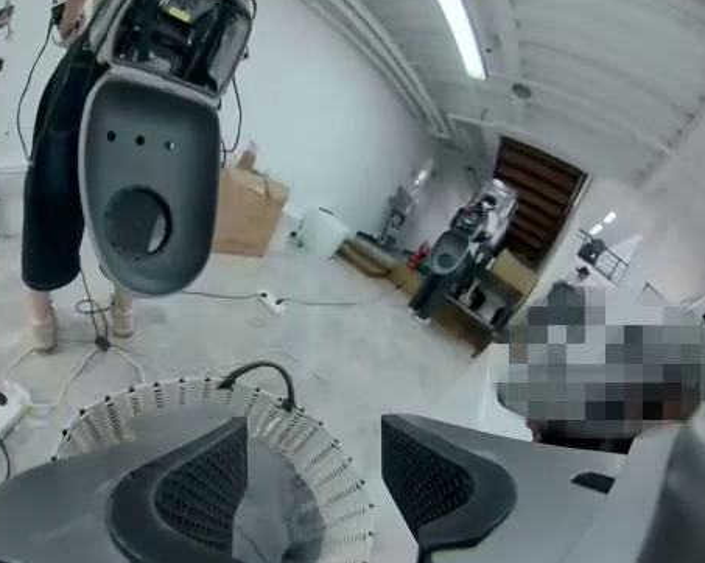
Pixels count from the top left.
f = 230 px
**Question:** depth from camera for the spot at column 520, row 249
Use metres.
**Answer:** About 3.902 m.

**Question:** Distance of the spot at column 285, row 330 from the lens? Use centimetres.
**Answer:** About 125.8 cm.

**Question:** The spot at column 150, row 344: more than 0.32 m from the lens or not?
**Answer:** Yes.

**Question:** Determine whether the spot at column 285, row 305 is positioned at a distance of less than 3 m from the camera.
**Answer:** Yes.

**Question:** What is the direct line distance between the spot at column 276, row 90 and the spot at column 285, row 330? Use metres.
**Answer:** About 2.312 m.

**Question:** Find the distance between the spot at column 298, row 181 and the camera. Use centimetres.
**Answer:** About 272.3 cm.

